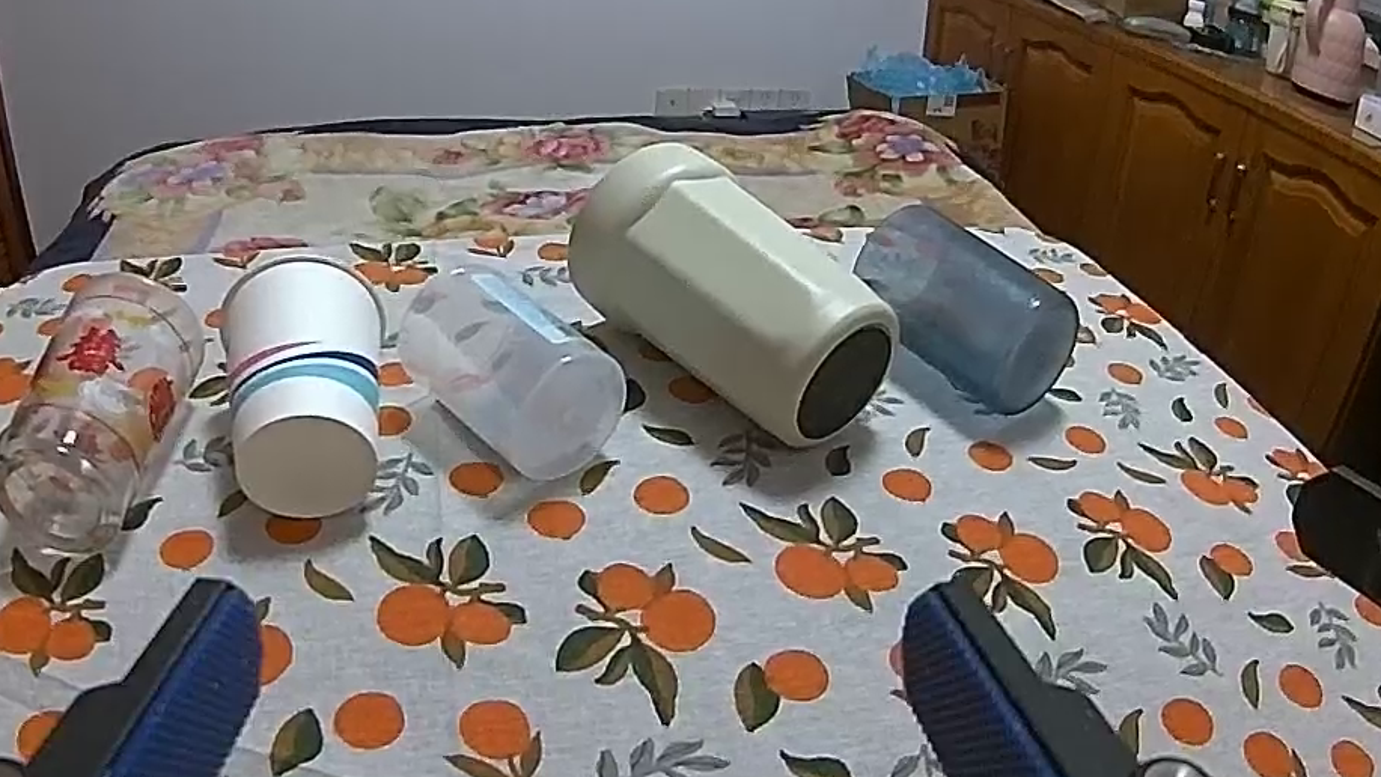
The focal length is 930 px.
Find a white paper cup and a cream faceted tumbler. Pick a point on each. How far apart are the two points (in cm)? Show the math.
White paper cup: pixel (304, 324), depth ≈ 33.4 cm
Cream faceted tumbler: pixel (672, 249), depth ≈ 38.5 cm
Gap in the image plane ≈ 14.4 cm
Depth gap = 38.5 − 33.4 = 5.1 cm
Total distance = √(gap in the image plane² + depth gap²) = √(14.4² + 5.1²) = 15.3 cm
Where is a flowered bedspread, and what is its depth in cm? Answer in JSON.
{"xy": [288, 187], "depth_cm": 128.5}
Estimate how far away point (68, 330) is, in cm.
32.4
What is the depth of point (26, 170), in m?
2.155
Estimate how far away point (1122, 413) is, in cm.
40.6
